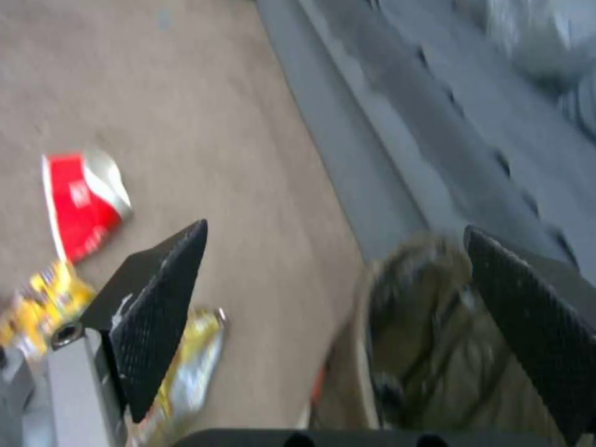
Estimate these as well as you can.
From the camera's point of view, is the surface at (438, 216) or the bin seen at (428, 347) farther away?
The surface at (438, 216)
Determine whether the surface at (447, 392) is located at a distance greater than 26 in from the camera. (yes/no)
No
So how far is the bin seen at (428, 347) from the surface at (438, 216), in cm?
~16.0 cm
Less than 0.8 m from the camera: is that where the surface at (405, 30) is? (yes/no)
Yes
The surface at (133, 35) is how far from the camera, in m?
~0.784 m
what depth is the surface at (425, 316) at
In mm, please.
~341 mm
